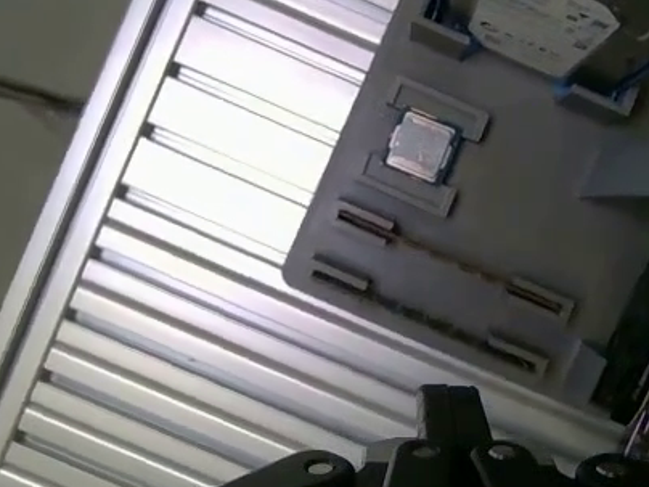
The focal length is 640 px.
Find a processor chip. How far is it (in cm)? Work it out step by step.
Pixel: (423, 145)
Opposite edges: (393, 136), (450, 157)
Apparent span = √((450 − 393)² + (157 − 136)²) = 61 px
Physical span ≈ 3.4 cm
Distance = focal length × physical span ÷ apparent span = 640 × 3.4 ÷ 61 = 35.7 cm
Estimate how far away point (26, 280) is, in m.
0.369
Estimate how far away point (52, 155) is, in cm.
113.6
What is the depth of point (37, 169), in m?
1.137
